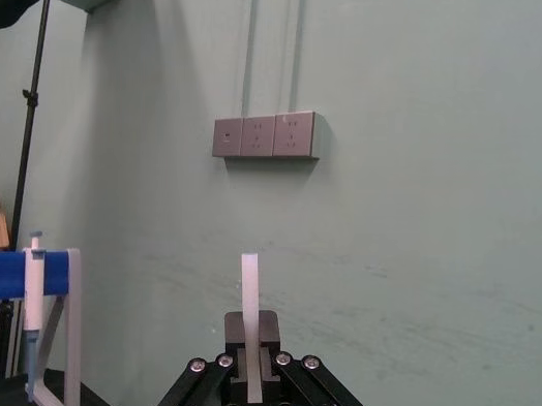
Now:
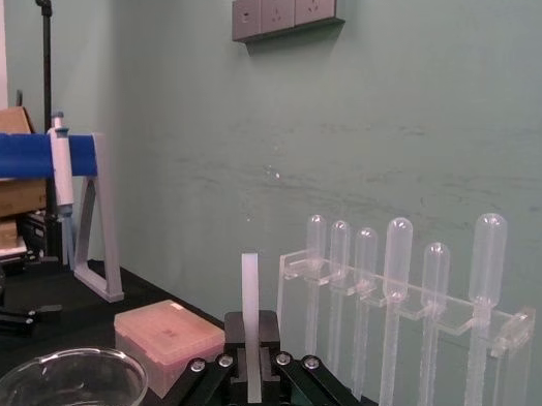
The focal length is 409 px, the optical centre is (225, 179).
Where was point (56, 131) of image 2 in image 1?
[32, 252]
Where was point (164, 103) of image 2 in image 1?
[138, 198]
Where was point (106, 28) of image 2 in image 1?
[87, 113]
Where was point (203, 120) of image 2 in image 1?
[176, 222]
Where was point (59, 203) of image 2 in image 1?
[26, 327]
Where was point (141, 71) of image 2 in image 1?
[118, 162]
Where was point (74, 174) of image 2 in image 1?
[45, 294]
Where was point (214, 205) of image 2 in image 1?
[180, 309]
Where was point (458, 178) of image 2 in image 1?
[418, 325]
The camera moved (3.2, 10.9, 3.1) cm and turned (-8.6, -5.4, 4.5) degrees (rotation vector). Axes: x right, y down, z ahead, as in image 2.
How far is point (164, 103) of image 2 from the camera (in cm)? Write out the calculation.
In image 1: (138, 198)
Lens distortion: small
With the camera's turn undone = (138, 198) rotated by (8.6, 5.4, -4.5) degrees = (177, 142)
Parallax in y = 142 - 103 = 39 px
Pixels from centre = 142 - 179 = -37 px
Depth = (focal length * move down - pixels from centre * move ahead) / parallax = (409 * 10.9 - (-37) * 3.1) / 39 = (4458.1 - (-114.7)) / 39 = 4572.8 / 39 = 117.3 cm
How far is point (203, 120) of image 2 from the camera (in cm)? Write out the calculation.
In image 1: (176, 222)
Lens distortion: small
With the camera's turn undone = (176, 222) rotated by (8.6, 5.4, -4.5) degrees = (216, 163)
Parallax in y = 163 - 120 = 43 px
Pixels from centre = 163 - 179 = -16 px
Depth = (focal length * move down - pixels from centre * move ahead) / parallax = (409 * 10.9 - (-16) * 3.1) / 43 = (4458.1 - (-49.6)) / 43 = 4507.7 / 43 = 104.8 cm
